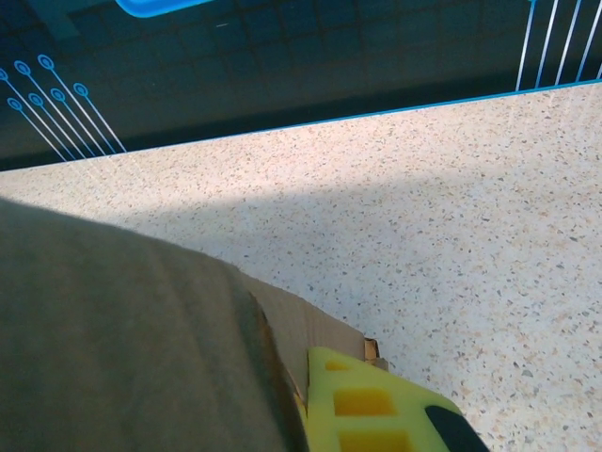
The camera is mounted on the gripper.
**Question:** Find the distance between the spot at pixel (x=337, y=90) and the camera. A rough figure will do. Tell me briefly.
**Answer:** The estimated depth of the spot at pixel (x=337, y=90) from the camera is 42cm.

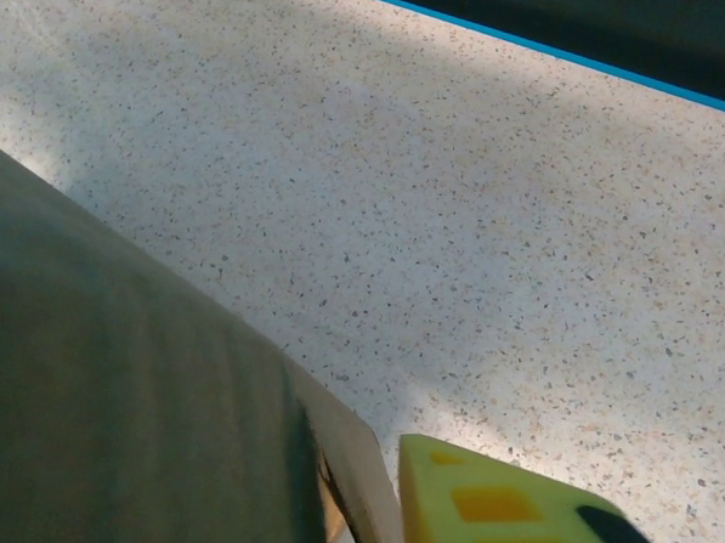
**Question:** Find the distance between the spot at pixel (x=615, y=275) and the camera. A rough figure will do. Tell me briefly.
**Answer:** The estimated depth of the spot at pixel (x=615, y=275) from the camera is 28cm.

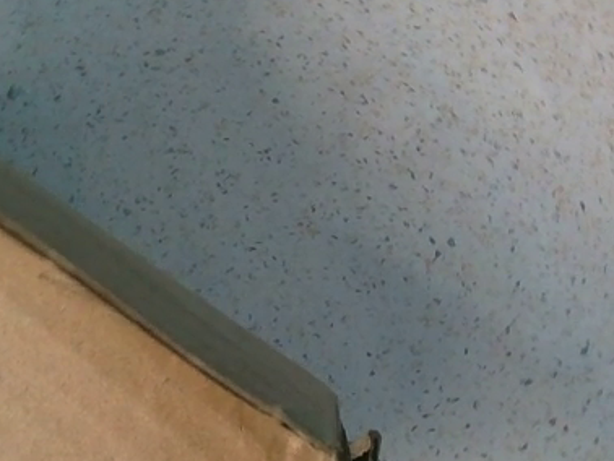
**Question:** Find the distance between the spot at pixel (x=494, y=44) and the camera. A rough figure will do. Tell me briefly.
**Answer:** The estimated depth of the spot at pixel (x=494, y=44) from the camera is 34cm.

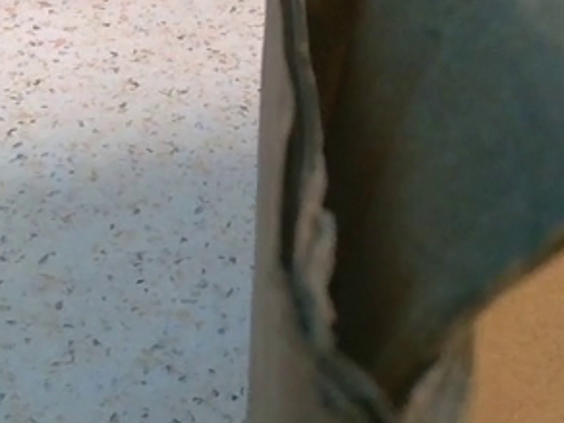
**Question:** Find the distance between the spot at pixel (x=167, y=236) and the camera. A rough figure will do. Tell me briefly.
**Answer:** The estimated depth of the spot at pixel (x=167, y=236) from the camera is 24cm.

